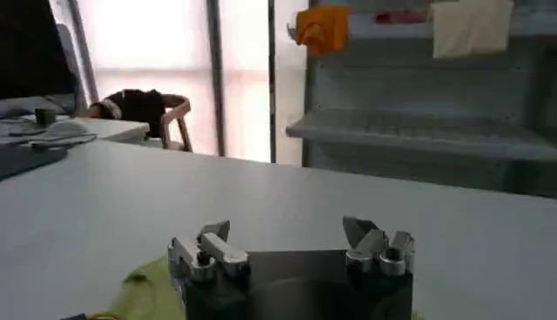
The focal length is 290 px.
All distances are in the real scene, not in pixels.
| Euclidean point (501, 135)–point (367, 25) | 0.62 m |
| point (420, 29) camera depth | 0.90 m |
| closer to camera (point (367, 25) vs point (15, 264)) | point (15, 264) |
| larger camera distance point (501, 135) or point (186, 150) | point (186, 150) |
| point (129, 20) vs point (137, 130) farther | point (129, 20) |
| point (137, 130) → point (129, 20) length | 1.53 m |
